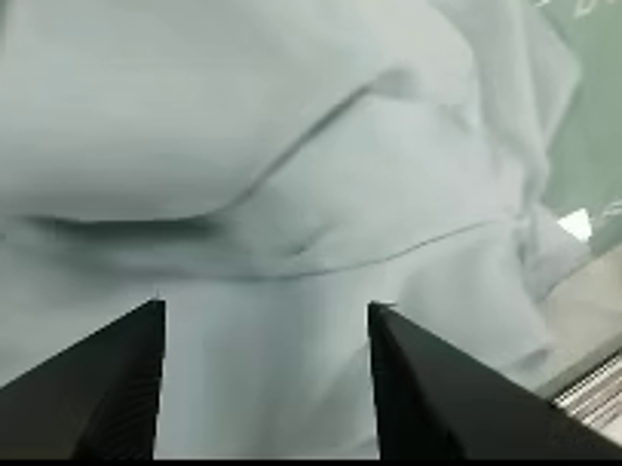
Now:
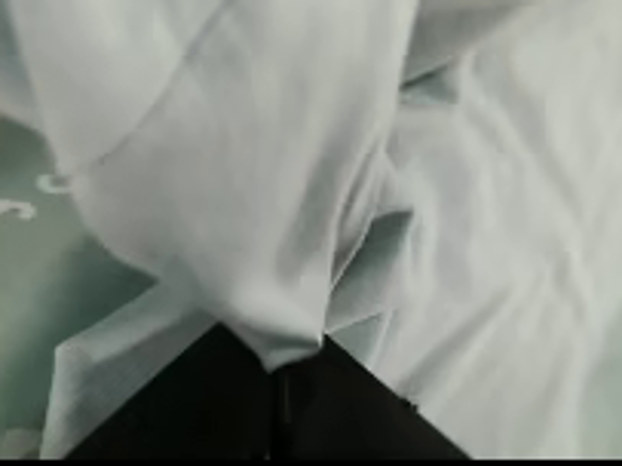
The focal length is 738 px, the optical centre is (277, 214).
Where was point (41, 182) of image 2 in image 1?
out of view
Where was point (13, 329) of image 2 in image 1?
out of view
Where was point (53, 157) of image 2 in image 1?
out of view
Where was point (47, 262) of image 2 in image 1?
out of view
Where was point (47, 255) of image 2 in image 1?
out of view
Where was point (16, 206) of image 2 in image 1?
out of view
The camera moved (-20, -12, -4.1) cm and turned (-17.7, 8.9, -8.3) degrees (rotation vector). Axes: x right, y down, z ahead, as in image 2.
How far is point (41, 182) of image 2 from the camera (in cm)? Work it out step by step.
In image 1: out of view, so can't triangulate
Depth ≈ 15.5 cm
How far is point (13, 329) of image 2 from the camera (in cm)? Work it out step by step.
In image 1: out of view, so can't triangulate
Depth ≈ 16.3 cm
